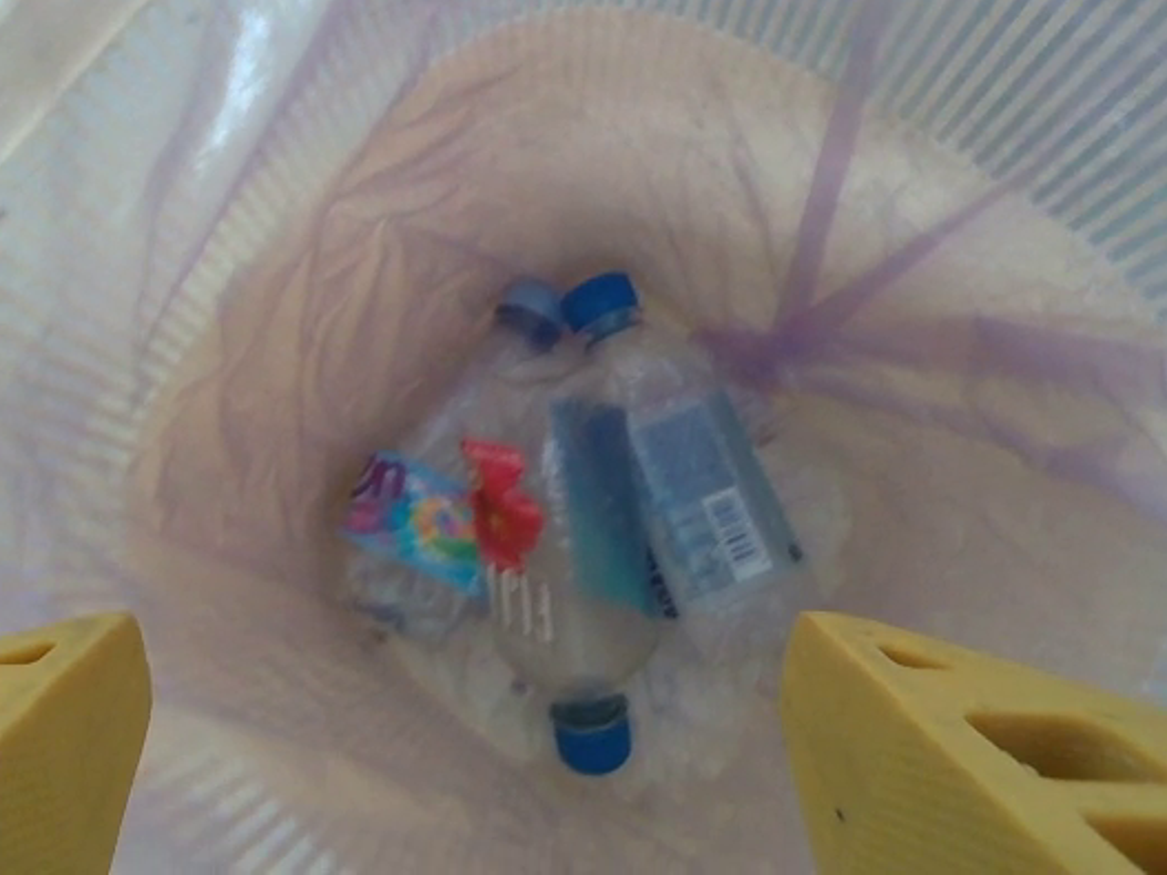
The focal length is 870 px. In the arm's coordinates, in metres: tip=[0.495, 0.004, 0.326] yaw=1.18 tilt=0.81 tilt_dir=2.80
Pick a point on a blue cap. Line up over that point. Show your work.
Blue cap: at (592, 729)
Going straight down, the gripper lands at: (505, 646)
Error right in the image ≈ 0.033 m
Error up in the image ≈ -0.032 m
Image right, in the arm's axes = (cos(yaw), sin(yaw)) = (cos(1.18), sin(1.18)) = (0.381, 0.925)
Image up, in the arm's axes = (-sin(yaw), cos(yaw)) = (-0.925, 0.381)
Move = error right × image right + error up × image up = 0.033 × (0.381, 0.925) + (-0.032) × (-0.925, 0.381) = (0.042, 0.018) m
Goal = tip + move = (0.495, 0.004) + (0.042, 0.018) = (0.537, 0.022) m
Distance to move = √(0.042² + 0.018²) = 0.046 m
Lined up before moving (within 0.02 m)? 0.046 ≥ 0.02, so no
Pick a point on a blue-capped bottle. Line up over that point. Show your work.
Blue-capped bottle: at (725, 548)
Going straight down, the gripper lands at: (505, 646)
Error right in the image ≈ 0.084 m
Error up in the image ≈ 0.035 m
Image right, in the arm's axes = (cos(yaw), sin(yaw)) = (cos(1.18), sin(1.18)) = (0.381, 0.925)
Image up, in the arm's axes = (-sin(yaw), cos(yaw)) = (-0.925, 0.381)
Move = error right × image right + error up × image up = 0.084 × (0.381, 0.925) + 0.035 × (-0.925, 0.381) = (0.000, 0.091) m
Goal = tip + move = (0.495, 0.004) + (0.000, 0.091) = (0.495, 0.095) m
Distance to move = √(0.000² + 0.091²) = 0.091 m
Lined up before moving (within 0.02 m)? 0.091 ≥ 0.02, so no
